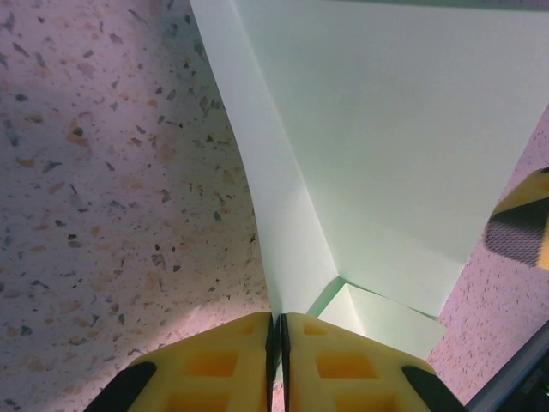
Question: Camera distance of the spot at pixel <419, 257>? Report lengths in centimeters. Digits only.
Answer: 10.3

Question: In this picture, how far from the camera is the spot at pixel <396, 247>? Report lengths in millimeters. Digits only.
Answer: 105

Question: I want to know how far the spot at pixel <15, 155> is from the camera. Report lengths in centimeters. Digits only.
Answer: 7.0

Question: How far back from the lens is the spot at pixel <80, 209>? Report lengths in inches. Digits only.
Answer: 3.1

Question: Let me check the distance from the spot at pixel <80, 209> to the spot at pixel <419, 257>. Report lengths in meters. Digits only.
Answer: 0.095

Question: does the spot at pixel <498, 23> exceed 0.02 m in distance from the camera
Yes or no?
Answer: Yes.

